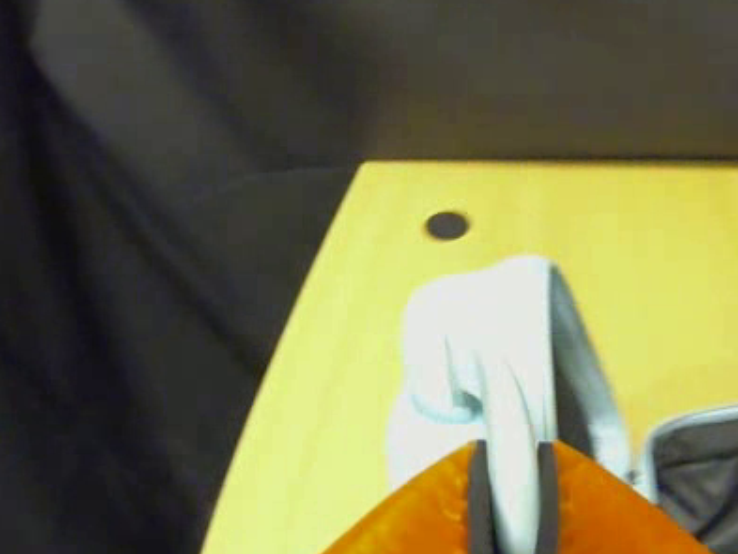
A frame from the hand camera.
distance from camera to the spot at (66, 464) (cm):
65.4
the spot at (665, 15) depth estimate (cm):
50.9
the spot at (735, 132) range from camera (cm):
59.5
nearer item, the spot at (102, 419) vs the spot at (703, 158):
spot at (703, 158)
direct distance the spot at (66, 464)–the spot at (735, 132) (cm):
94.3
